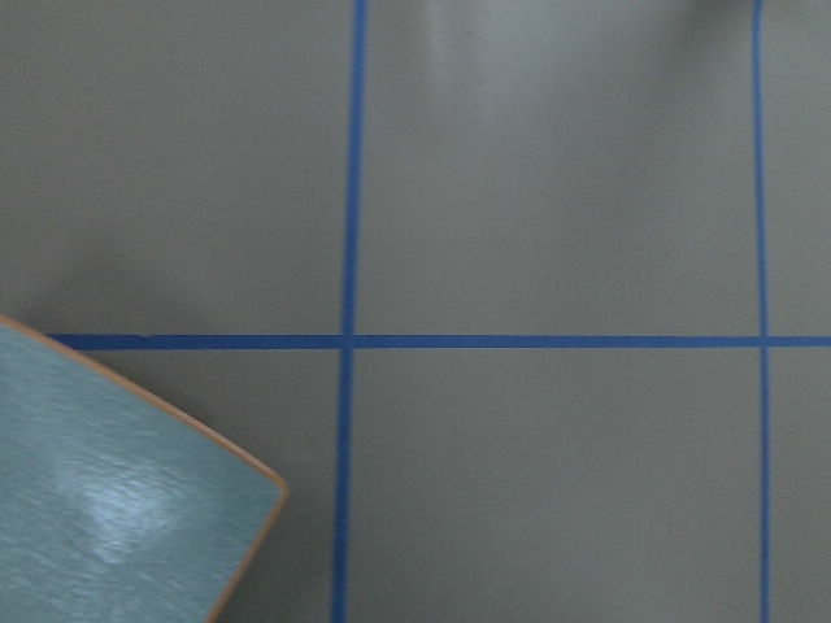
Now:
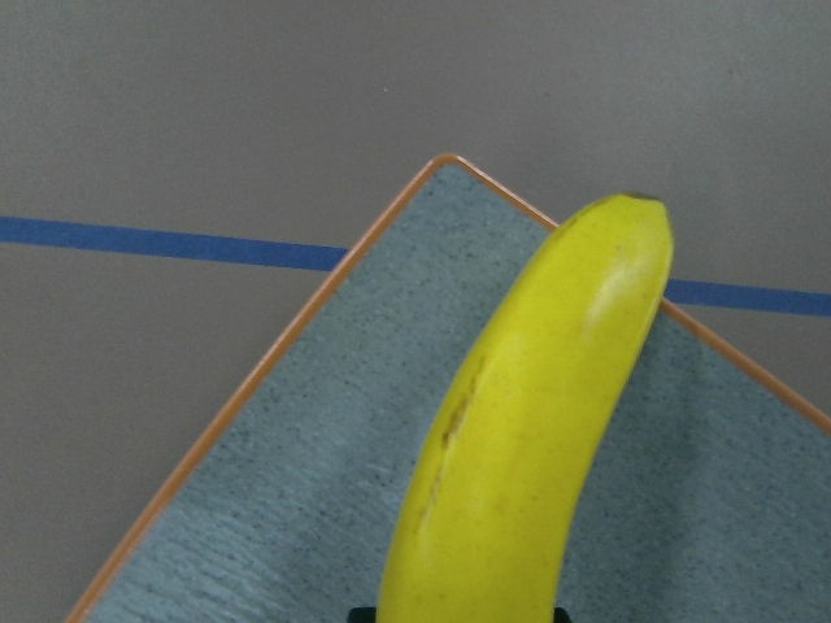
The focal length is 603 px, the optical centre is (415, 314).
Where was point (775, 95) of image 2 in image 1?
[199, 192]
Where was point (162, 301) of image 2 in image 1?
out of view
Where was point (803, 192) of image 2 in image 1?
[216, 261]
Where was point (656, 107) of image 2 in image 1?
[104, 206]
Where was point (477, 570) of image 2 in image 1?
out of view
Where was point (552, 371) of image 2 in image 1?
out of view
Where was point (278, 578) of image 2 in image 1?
out of view
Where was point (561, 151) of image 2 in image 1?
[27, 244]
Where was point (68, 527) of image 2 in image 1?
out of view
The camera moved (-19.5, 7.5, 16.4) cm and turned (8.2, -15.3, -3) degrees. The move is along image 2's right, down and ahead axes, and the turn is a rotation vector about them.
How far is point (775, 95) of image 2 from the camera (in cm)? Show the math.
Same point in image 1: (199, 192)
Lens distortion: small
Corrected for the turn = (199, 192) rotated by (-8.2, 15.3, 3) degrees = (375, 278)
Shift in x = 375 - 775 = -400 px
Pixels from centre = 375 - 415 = -40 px
Depth = (focal length × move right - pixels from centre × move ahead) / shift = (603 × (-19.5) - (-40) × 16.4) / (-400) = (-11758.5 - (-656)) / (-400) = -11102.5 / (-400) = 27.8 cm
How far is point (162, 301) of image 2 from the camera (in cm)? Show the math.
Same point in image 1: out of view, so can't triangulate
Estimated depth ≈ 23.5 cm
